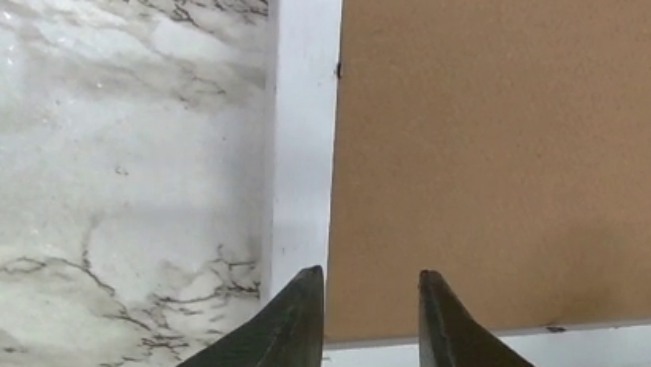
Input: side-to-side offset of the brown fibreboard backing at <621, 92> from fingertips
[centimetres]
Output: right: 8.5
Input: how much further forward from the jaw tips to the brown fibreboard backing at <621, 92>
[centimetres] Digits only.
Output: 8.8
